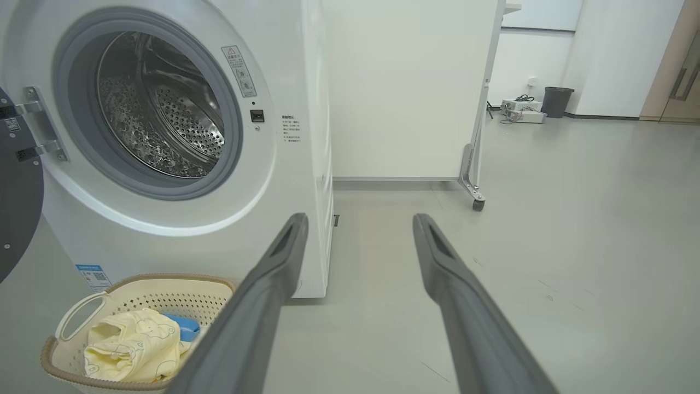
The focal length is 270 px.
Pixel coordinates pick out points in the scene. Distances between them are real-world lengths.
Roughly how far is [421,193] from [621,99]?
295.3 centimetres

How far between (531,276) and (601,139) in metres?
2.17

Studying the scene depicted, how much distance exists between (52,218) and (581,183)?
205.3 cm

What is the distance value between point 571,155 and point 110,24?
91.59 inches

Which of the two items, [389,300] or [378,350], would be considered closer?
[378,350]

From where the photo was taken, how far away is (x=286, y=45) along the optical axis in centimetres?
40.9

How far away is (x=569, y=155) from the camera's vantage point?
176.8 cm

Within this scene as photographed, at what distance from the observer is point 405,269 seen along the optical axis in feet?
2.73

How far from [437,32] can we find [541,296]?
0.93 m

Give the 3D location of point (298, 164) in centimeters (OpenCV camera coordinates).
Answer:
(-9.6, -9.3, 50.5)

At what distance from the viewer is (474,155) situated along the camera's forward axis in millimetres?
1191

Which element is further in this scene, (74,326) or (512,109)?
(512,109)

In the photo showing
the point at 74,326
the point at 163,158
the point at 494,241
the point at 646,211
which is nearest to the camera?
the point at 74,326

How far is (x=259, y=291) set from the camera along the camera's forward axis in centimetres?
7.6

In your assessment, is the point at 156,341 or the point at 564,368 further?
the point at 564,368

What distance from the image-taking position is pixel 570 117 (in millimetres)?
2797

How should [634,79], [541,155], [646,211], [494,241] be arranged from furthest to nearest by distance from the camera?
1. [634,79]
2. [541,155]
3. [646,211]
4. [494,241]

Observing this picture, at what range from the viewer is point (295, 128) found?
1.550ft

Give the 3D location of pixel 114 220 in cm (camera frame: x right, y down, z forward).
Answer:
(-49.8, 1.5, 55.4)

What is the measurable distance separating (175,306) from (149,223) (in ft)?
0.66

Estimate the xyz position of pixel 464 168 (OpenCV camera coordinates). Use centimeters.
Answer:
(52.4, -20.8, 121.8)

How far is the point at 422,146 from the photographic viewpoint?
3.819 ft

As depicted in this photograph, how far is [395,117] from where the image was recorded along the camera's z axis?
3.614ft
